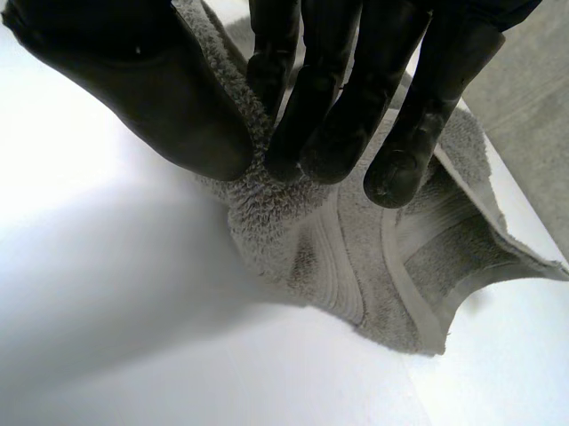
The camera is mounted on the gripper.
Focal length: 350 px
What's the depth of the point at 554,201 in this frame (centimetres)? 62 centimetres.
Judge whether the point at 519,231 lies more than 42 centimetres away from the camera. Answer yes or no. Yes.
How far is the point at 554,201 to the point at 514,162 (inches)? 4 inches.
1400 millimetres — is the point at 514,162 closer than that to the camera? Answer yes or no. Yes.
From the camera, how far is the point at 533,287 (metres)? 0.50 metres.
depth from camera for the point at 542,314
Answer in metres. 0.48 metres.
